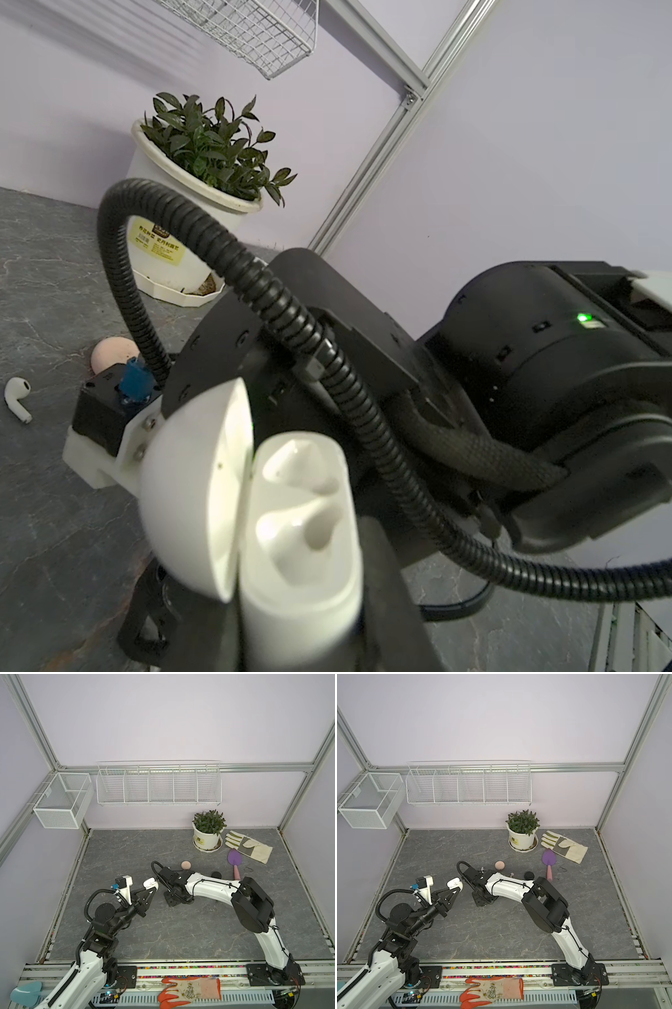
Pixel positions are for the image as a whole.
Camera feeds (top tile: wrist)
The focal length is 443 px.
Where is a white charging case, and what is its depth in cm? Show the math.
Position in the image: (300, 525)
Endpoints: (171, 416), (355, 622)
Span in the image = sqrt((355 - 171)^2 + (622 - 416)^2) = 276 px
Real span: about 4.4 cm
Distance from the camera = focal length * real span / span in the image = 443 * 4.4 / 276 = 7.1 cm
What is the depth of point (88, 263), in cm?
49.5
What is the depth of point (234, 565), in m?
0.071
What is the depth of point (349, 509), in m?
0.075
